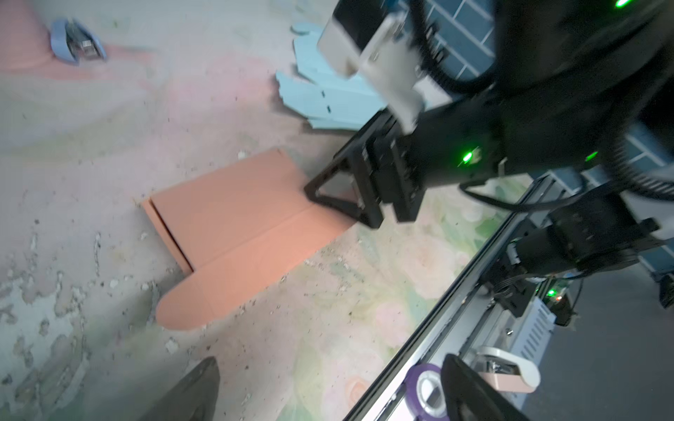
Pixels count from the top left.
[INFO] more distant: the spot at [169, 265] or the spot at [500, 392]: the spot at [500, 392]
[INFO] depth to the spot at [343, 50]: 16.3 centimetres
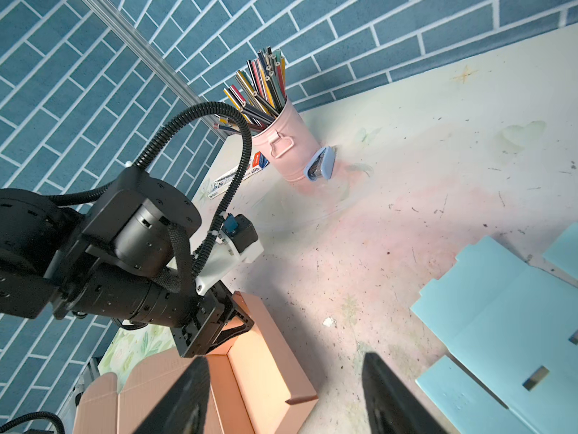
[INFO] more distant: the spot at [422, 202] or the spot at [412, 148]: the spot at [412, 148]
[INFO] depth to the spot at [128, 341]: 55.6 centimetres
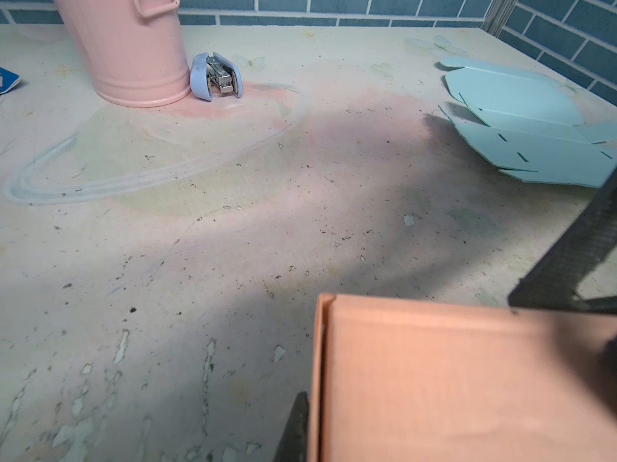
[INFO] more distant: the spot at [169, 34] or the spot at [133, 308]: the spot at [169, 34]
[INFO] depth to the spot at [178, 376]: 13.3 centimetres
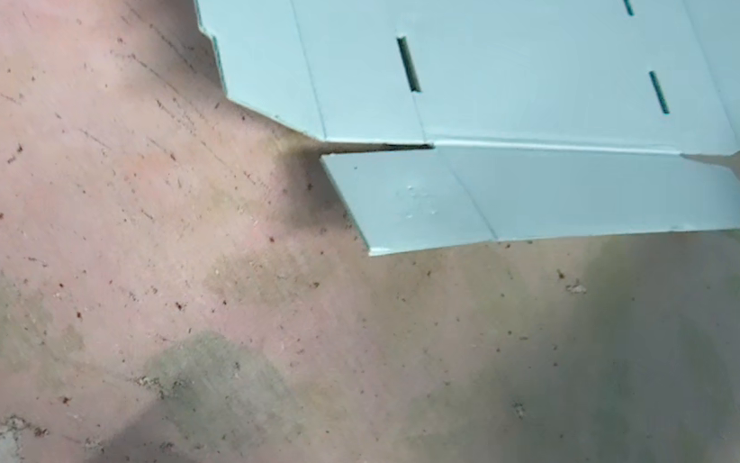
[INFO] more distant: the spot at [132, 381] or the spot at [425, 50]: the spot at [425, 50]
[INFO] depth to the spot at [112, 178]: 16.0 centimetres
